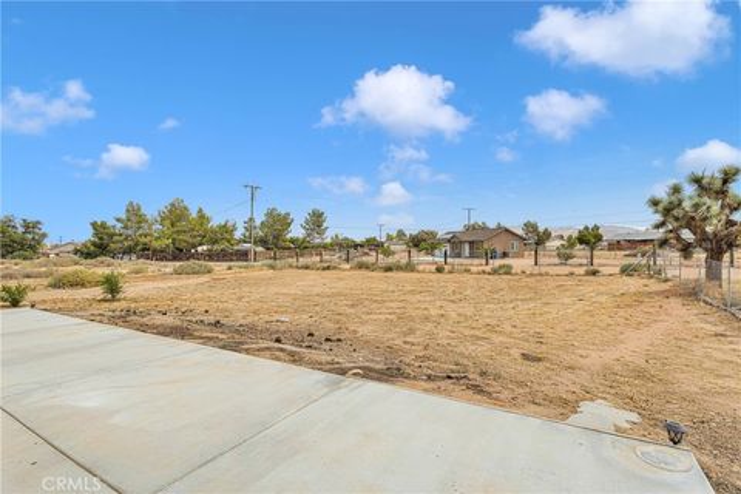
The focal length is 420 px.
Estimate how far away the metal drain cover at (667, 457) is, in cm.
265.8
